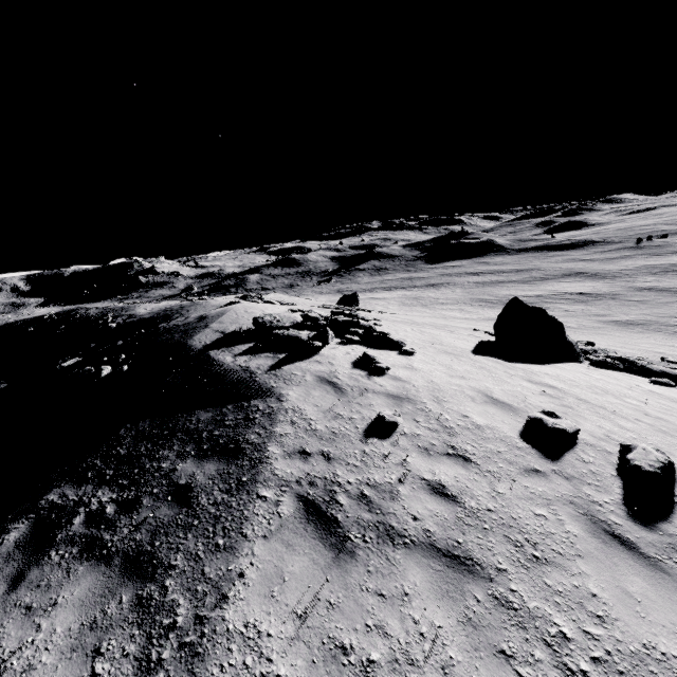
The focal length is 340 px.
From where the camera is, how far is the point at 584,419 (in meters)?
8.14

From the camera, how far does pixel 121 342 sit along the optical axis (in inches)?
684

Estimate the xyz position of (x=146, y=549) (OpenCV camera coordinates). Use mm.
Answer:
(-2608, 2866, 4598)

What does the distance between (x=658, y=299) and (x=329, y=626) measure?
57.0 m

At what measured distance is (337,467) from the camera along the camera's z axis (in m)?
5.76

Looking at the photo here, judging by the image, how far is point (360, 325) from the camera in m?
13.5

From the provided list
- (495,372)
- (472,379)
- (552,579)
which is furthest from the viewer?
(495,372)

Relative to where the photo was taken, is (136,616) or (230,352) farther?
(230,352)

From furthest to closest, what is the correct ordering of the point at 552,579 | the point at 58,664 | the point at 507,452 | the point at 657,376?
the point at 657,376
the point at 507,452
the point at 552,579
the point at 58,664

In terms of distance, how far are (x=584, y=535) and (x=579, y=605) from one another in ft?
4.00

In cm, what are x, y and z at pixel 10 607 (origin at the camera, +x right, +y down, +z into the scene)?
(-388, 318, 400)

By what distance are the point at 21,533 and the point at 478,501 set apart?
6.94m

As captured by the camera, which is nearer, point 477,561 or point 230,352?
point 477,561

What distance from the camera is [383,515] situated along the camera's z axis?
16.1 ft

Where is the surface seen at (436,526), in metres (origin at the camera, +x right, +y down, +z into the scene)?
(1.38, 2.66, 4.79)

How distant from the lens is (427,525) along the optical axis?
189 inches

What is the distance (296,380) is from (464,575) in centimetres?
548

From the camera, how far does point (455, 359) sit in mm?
11703

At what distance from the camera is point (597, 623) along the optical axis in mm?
3750

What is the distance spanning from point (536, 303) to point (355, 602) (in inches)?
2068

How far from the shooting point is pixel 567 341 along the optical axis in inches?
580

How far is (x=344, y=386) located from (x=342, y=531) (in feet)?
13.6
